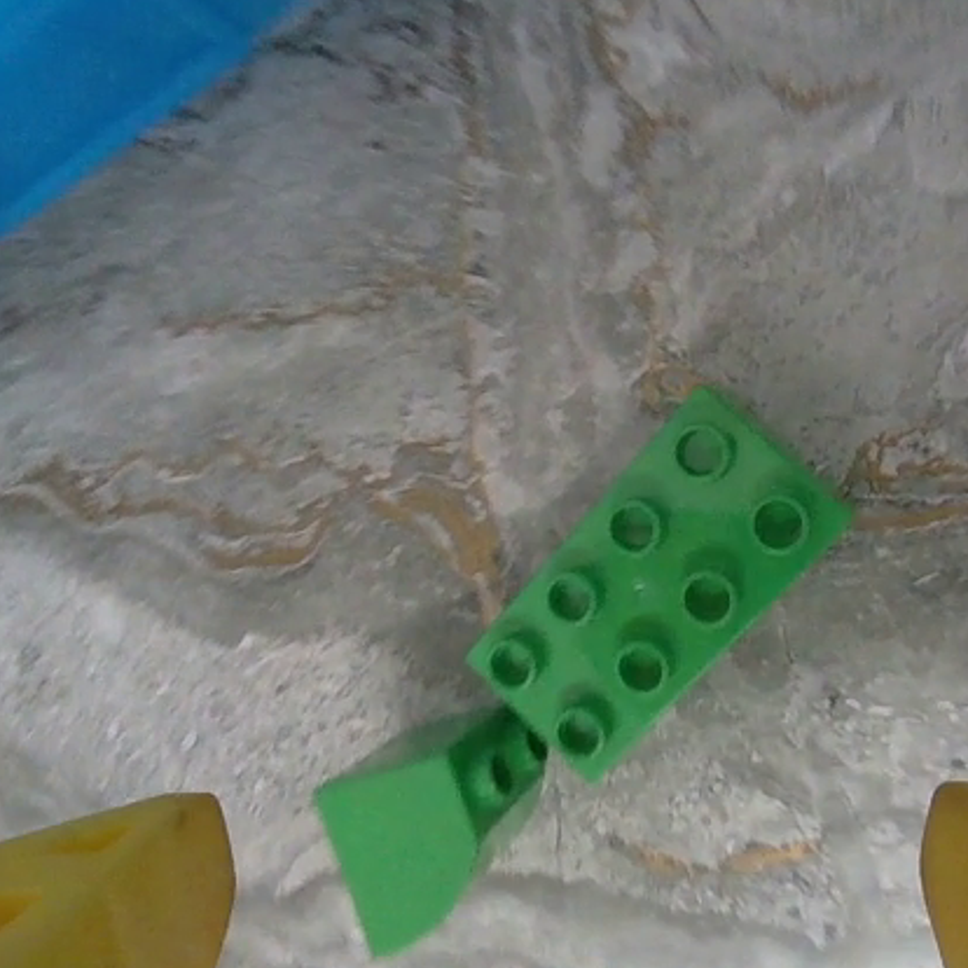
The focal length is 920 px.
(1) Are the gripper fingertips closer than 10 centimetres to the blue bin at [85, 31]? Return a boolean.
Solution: False
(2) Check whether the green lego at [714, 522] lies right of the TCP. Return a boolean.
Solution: True
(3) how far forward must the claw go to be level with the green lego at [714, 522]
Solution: 58 millimetres.
